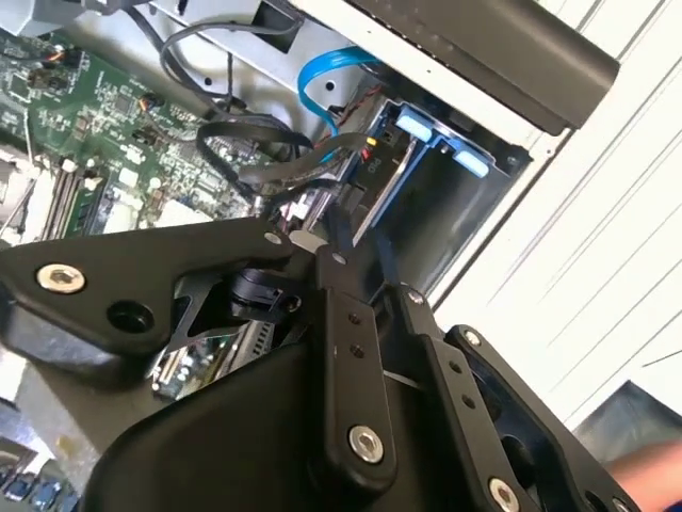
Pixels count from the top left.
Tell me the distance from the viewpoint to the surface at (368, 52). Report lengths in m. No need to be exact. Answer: Around 0.17 m.
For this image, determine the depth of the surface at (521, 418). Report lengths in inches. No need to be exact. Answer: About 4 in from the camera.
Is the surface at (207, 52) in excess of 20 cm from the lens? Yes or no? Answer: yes
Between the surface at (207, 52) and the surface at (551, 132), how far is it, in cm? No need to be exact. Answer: About 25 cm apart.
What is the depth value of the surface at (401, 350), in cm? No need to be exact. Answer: Roughly 11 cm from the viewpoint.
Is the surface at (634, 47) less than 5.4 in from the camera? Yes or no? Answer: no
